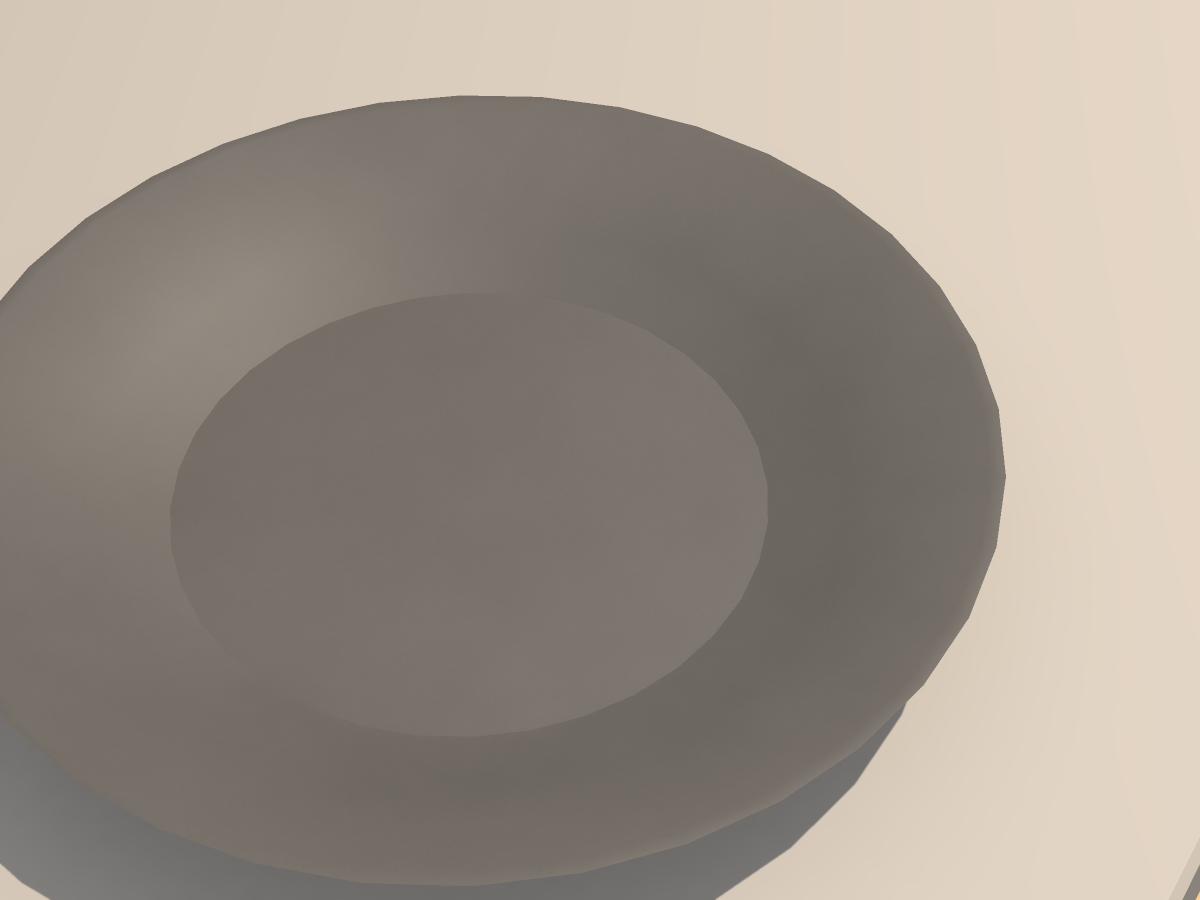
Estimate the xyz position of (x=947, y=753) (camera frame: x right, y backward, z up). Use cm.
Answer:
(6.7, -46.2, -5.9)

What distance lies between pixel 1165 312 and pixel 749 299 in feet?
0.317

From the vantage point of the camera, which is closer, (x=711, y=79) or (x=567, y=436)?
(x=567, y=436)

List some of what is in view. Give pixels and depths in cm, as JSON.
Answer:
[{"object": "plate", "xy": [479, 490], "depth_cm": 50.4}]

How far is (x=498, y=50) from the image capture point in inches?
24.23

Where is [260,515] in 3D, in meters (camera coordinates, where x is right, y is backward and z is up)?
(-0.071, -0.500, -0.014)

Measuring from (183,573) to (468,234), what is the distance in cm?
11.2

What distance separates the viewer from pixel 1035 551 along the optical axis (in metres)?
0.497

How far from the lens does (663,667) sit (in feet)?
1.547

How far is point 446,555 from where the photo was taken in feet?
1.614

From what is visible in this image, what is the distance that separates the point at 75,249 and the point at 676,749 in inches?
7.21

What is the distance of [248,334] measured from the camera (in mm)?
534

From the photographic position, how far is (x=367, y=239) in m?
0.550

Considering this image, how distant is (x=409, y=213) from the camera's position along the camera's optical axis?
554mm

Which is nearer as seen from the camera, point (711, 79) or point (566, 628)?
point (566, 628)

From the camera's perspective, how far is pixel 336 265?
547 mm

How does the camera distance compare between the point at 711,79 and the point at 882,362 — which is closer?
the point at 882,362

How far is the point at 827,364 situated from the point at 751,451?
2.6 centimetres
